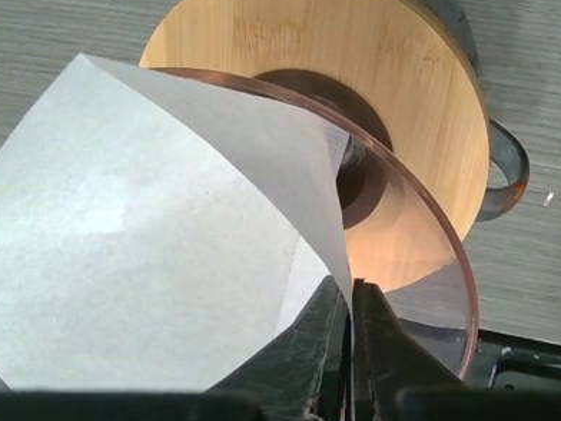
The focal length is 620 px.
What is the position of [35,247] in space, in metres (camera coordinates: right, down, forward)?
(-0.050, 0.008, 0.135)

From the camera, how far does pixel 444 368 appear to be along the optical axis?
8.6 cm

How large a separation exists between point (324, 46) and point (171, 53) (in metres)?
0.050

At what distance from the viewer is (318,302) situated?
121mm

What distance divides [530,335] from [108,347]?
280 millimetres

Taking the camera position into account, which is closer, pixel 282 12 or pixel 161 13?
pixel 282 12

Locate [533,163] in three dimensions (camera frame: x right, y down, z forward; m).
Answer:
(0.124, -0.023, 0.291)

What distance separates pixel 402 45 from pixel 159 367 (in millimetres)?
107

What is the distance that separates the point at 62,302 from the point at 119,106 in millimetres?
44

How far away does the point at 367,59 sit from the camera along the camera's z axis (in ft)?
0.590

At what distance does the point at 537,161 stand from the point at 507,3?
0.078m

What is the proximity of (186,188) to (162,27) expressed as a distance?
8.4 centimetres

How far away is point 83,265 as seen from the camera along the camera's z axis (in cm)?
13.7

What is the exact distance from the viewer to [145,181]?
0.131m

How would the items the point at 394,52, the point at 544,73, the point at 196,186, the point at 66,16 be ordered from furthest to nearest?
1. the point at 66,16
2. the point at 544,73
3. the point at 394,52
4. the point at 196,186

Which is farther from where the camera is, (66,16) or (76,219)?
(66,16)

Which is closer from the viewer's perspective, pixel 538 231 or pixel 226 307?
pixel 226 307

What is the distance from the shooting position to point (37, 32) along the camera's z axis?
34.4 cm

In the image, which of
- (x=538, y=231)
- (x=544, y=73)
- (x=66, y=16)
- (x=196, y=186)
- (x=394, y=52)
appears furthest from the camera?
(x=66, y=16)

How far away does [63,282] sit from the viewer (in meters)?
0.137

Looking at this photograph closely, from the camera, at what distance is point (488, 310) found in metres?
0.349

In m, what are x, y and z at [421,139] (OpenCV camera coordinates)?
(0.043, -0.022, 0.187)

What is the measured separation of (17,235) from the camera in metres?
0.135
